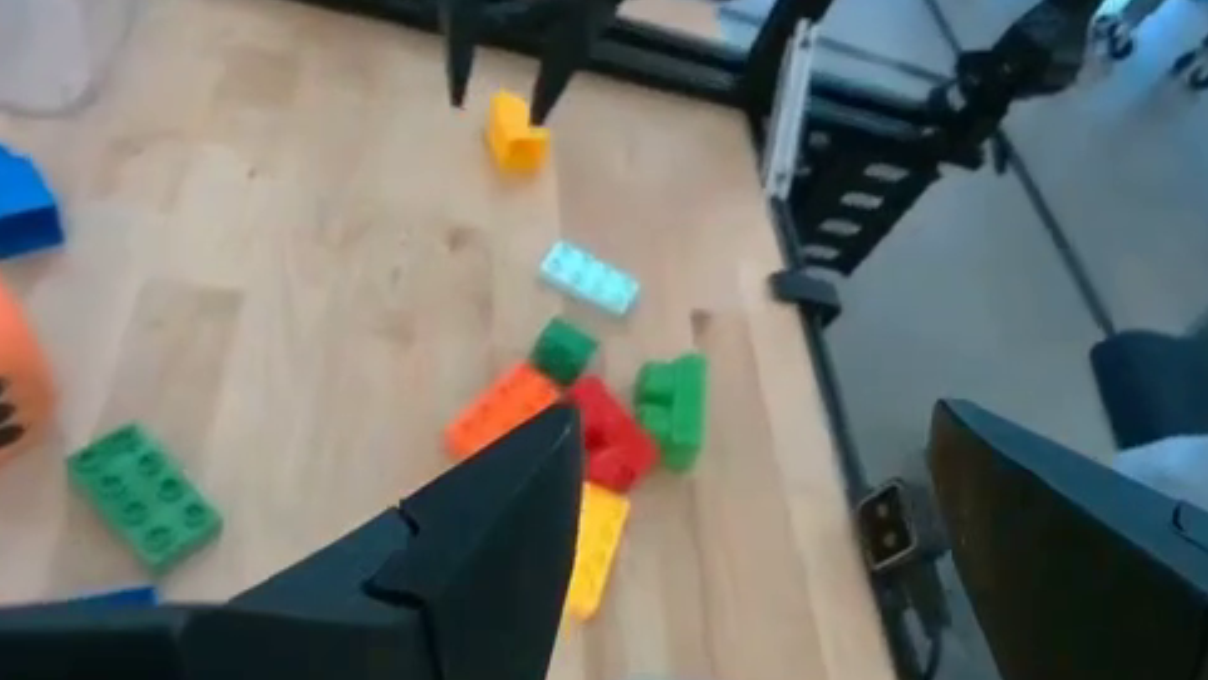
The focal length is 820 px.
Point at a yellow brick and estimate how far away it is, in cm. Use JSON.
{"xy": [606, 505], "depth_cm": 43.5}
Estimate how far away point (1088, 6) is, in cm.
76.9
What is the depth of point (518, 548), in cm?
7.7
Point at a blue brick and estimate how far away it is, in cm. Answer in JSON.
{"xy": [8, 199], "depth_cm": 39.9}
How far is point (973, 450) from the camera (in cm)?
9.2
